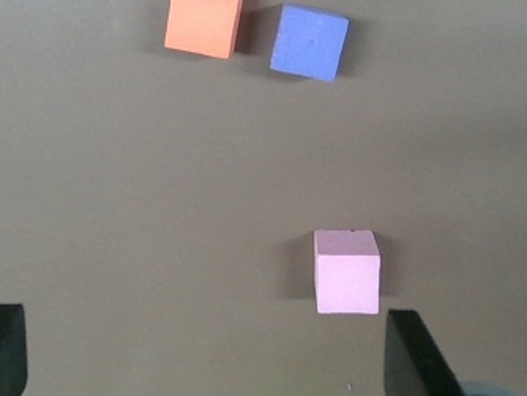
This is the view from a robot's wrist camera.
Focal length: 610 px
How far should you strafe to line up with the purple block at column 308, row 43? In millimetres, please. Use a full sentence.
For the fingers to line up with the purple block at column 308, row 43, the hand should shift 67 mm right.
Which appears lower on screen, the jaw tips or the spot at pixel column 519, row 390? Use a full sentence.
The spot at pixel column 519, row 390 is lower in the 2D image.
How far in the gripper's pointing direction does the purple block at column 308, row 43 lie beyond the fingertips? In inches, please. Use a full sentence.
The along-axis distance from the fingertips to the purple block at column 308, row 43 works out to 16 in.
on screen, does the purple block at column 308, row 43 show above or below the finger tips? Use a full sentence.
The purple block at column 308, row 43 appears above the finger tips in the photo.
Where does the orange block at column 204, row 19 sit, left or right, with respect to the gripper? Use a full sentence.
Horizontally, the orange block at column 204, row 19 is offset from the gripper to the left.
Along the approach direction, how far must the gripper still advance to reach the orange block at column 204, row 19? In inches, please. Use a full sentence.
The along-axis distance from the fingertips to the orange block at column 204, row 19 works out to 16 in.
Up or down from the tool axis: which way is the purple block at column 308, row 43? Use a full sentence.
For pointing at the purple block at column 308, row 43, the required vertical shift in the gripper frame is up.
